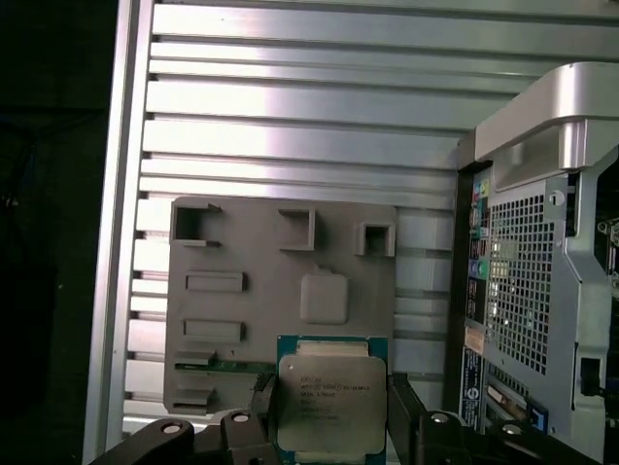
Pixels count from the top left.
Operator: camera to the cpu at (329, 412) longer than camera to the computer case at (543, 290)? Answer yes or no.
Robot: no
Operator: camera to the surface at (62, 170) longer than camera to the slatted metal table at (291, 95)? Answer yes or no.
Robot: yes
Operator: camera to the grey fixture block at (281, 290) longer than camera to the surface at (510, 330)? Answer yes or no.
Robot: yes
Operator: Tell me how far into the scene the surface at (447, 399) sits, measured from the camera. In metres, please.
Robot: Roughly 0.354 metres.
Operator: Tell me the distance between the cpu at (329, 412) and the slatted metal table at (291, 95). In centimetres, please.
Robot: I get 31.1 centimetres.
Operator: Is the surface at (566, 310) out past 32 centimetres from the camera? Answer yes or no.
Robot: no
